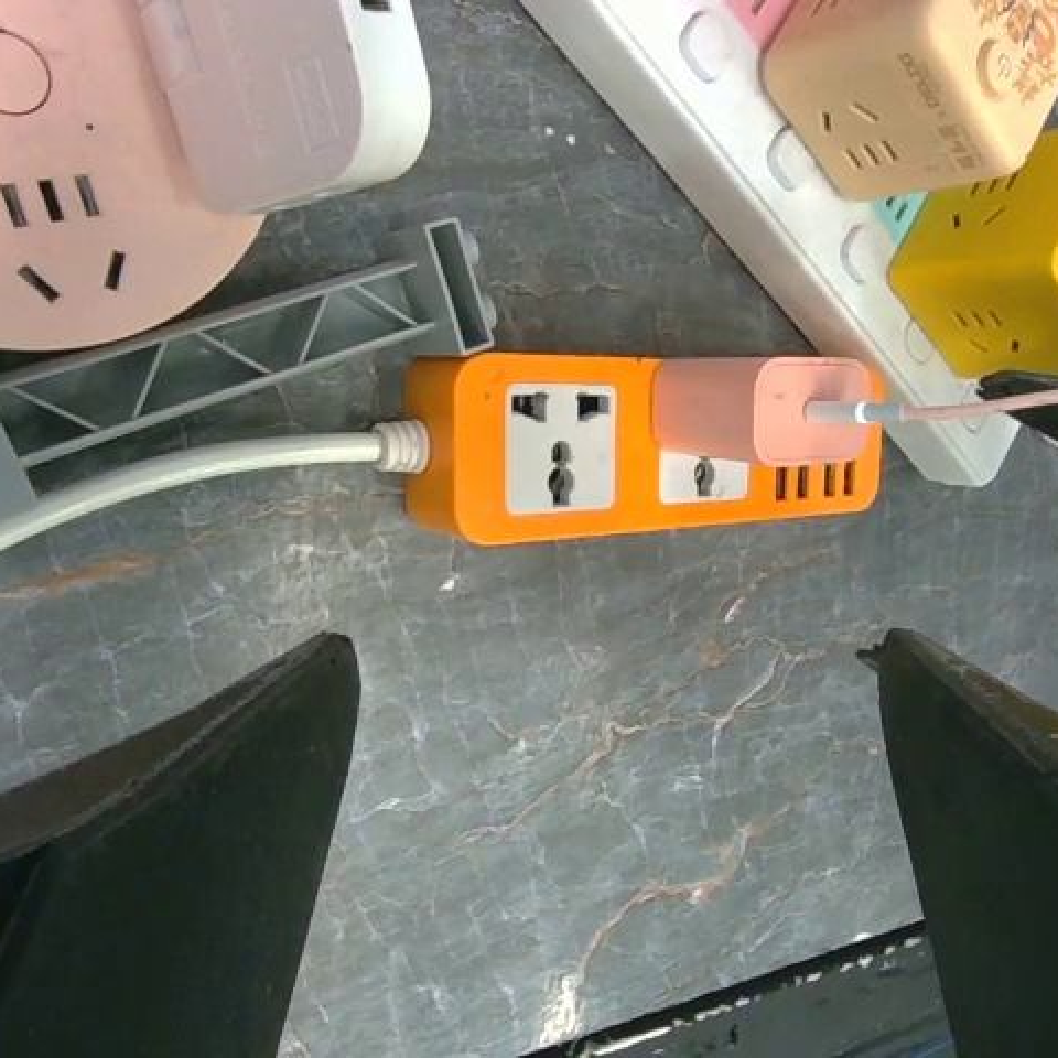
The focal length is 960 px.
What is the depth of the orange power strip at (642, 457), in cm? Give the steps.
Real size ≈ 4.8 cm
Edges: (642, 360), (642, 532)
Size in pixels = 532 − 360 = 172 px
Distance from the camera = focal length × real size ÷ size in pixels = 960 × 4.8 ÷ 172 = 26.8 cm
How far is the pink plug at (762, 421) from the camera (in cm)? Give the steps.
Real size ≈ 2.5 cm
Edges: (762, 360), (762, 463)
Size in pixels = 463 − 360 = 103 px
Distance from the camera = focal length × real size ÷ size in pixels = 960 × 2.5 ÷ 103 = 23.3 cm
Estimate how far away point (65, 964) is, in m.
0.070
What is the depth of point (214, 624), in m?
0.237
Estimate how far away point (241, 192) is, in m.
0.179
